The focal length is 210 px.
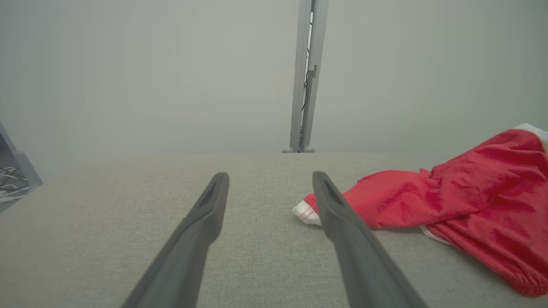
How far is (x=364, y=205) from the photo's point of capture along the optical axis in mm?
238

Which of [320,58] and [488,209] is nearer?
[488,209]

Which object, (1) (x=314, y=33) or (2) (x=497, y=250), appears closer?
(2) (x=497, y=250)

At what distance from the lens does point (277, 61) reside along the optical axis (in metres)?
0.61

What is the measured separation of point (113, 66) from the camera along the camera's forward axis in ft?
1.93

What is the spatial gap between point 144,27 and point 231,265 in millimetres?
628

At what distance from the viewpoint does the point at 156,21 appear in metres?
0.54

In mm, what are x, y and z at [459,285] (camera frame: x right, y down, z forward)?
(175, 127, 188)

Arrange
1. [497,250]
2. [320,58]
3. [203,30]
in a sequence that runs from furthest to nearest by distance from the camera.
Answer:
[320,58], [203,30], [497,250]

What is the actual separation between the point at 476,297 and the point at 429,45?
0.67m

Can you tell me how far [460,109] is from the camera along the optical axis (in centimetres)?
68.9

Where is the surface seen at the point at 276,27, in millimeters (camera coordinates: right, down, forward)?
(10, -330, 564)

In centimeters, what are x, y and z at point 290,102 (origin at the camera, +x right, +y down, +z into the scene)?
(5.5, -14.8, 66.6)

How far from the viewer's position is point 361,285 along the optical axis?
0.190ft

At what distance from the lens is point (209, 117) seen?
67.7 cm

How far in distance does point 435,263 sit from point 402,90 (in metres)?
0.60

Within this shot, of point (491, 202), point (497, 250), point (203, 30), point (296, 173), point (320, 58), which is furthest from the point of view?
point (320, 58)

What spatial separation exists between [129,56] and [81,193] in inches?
17.12

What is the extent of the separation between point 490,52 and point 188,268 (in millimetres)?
935

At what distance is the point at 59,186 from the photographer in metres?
0.33

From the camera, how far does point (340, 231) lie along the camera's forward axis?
74mm

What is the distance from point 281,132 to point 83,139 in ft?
2.18

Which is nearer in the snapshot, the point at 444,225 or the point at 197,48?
the point at 444,225
